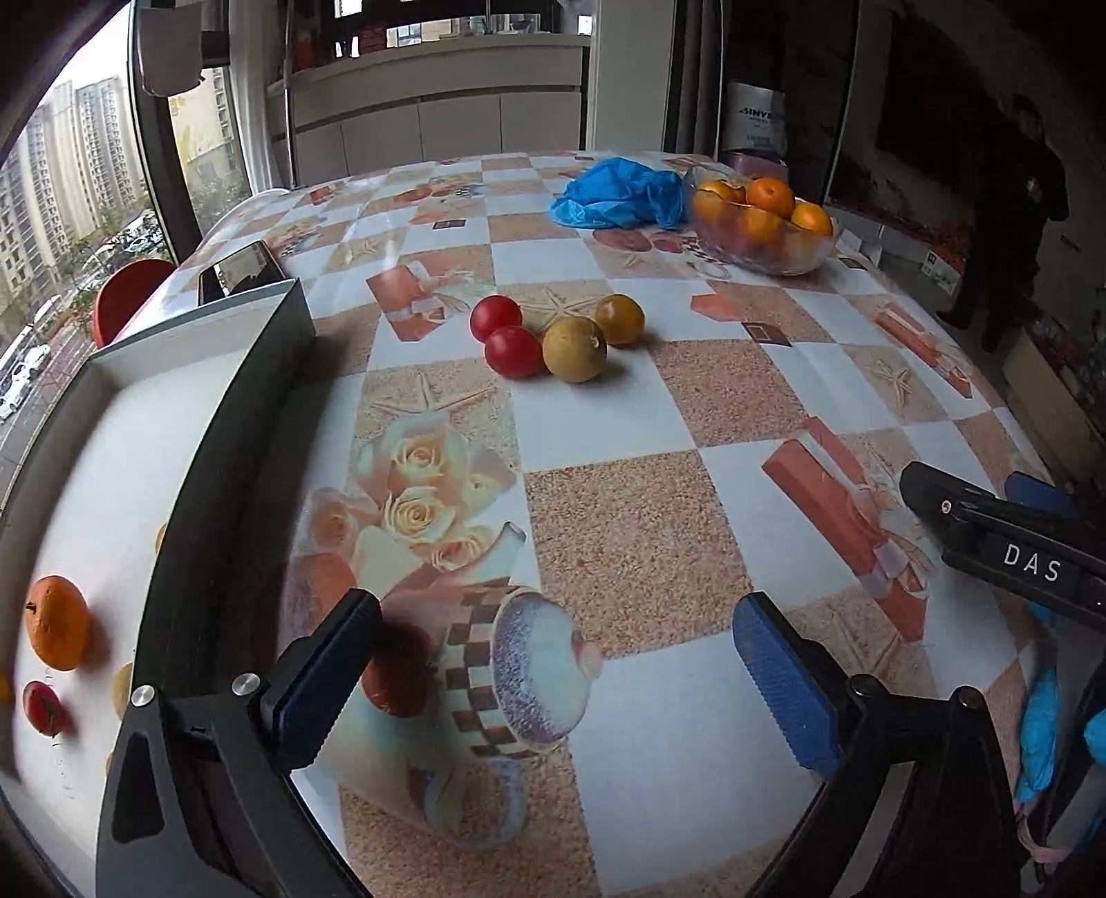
Q: Which is at a greater distance from the camera, the dark phone or the small red tomato at (497, 310)?
A: The dark phone
Q: how wide the dull yellow-green round fruit at (574, 347) is?
A: Approx. 24 mm
Q: How much distance separates the camera from the dull yellow-green round fruit at (574, 347)?
A: Approx. 155 mm
